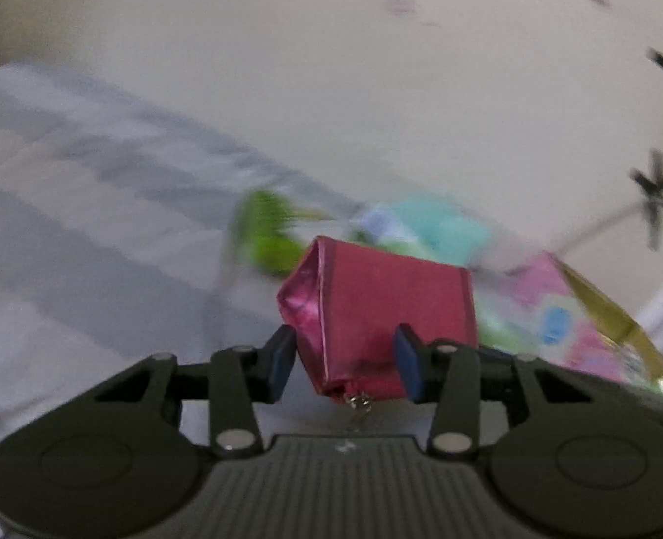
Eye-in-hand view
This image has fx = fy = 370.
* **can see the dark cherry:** NO
* **grey striped bed (x, y):** 57,247
* **range point 475,151 to the shiny pink zip pouch at 382,311:** 13 inches
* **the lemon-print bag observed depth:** Can't see any lemon-print bag
